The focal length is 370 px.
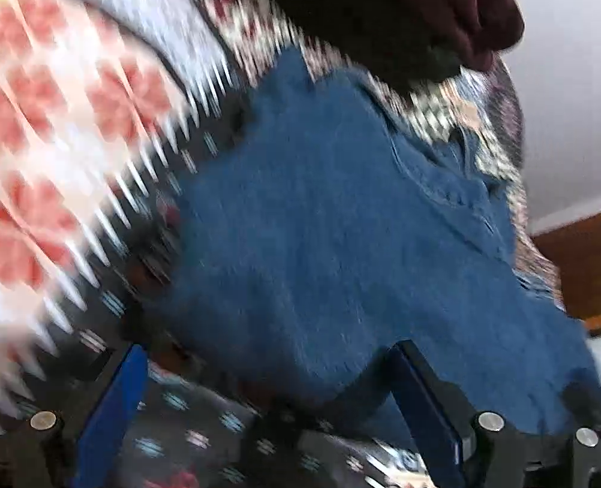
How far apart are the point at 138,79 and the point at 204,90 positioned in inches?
1.53

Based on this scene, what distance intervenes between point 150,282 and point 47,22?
0.449ft

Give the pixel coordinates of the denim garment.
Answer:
(327, 247)

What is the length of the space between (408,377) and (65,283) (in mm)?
121

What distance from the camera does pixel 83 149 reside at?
0.418ft

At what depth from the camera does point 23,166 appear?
110mm

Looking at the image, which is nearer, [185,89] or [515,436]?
[515,436]

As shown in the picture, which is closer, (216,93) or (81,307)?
(81,307)

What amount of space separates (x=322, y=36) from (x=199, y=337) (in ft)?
0.895

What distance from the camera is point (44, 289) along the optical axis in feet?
0.356

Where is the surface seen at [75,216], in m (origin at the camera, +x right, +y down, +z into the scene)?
(-0.086, -0.011, 0.122)

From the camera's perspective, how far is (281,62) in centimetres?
21.6

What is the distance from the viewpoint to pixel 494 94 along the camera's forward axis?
0.659 m

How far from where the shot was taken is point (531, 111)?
1.502 m

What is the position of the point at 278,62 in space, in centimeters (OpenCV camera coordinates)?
(-1.2, -11.6, 21.6)

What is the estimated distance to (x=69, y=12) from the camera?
0.127 m

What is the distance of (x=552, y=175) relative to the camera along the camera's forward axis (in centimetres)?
178.8

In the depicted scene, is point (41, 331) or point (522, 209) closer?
point (41, 331)
